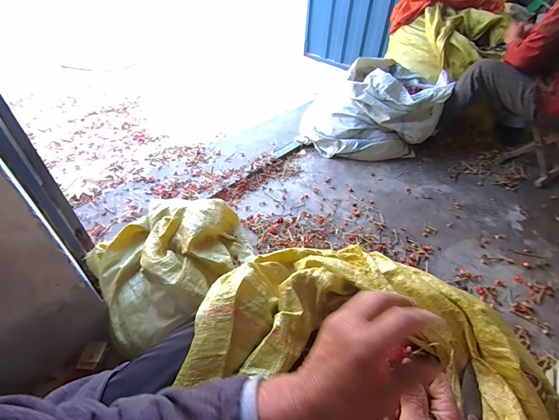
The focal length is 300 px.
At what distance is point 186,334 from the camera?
0.458 metres

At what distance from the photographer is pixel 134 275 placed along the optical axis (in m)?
0.933

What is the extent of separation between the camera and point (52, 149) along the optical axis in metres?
1.790

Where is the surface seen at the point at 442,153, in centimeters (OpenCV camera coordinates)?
(92.0, -31.9, 169.0)

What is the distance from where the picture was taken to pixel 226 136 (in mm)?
1849

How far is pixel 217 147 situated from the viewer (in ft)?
5.724

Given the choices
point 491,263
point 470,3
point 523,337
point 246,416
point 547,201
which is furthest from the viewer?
point 470,3

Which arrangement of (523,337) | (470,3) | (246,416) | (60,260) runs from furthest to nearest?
(470,3)
(523,337)
(60,260)
(246,416)

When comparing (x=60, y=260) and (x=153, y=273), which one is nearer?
(x=60, y=260)

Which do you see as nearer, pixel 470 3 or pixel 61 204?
pixel 61 204

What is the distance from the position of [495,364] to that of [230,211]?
0.878 meters

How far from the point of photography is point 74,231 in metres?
1.025

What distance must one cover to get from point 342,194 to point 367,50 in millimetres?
1518

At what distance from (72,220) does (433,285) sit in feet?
3.605

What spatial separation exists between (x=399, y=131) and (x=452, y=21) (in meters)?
0.740

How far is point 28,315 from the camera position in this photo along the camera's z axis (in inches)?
27.65

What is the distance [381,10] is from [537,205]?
166.4 centimetres

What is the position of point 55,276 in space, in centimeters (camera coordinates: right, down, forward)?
(-52.0, 15.3, 69.5)

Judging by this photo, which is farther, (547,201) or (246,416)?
(547,201)

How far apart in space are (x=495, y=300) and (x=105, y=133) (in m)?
2.237

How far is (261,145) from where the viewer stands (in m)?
1.727

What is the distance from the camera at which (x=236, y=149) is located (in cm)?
171.8

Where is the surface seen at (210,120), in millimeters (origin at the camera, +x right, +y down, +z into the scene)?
(-466, -604, 2026)
